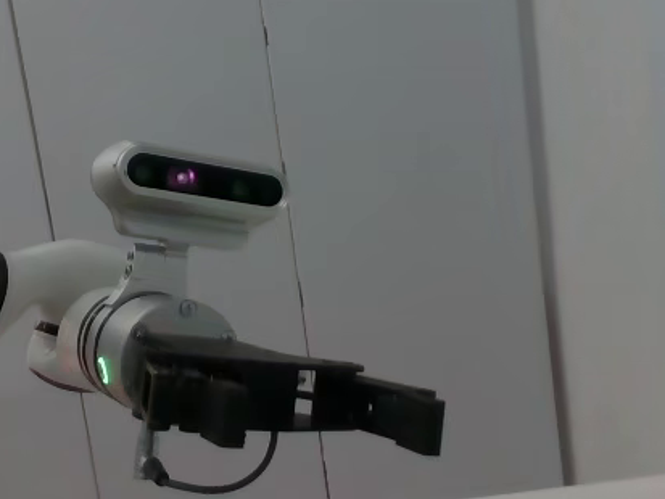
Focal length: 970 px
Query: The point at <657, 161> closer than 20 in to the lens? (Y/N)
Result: N
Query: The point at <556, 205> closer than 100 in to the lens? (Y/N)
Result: Y
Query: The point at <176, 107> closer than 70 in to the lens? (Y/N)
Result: Y
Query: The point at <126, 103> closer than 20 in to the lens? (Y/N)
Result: N
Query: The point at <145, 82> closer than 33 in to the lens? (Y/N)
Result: N
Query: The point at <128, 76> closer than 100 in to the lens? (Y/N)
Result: Y
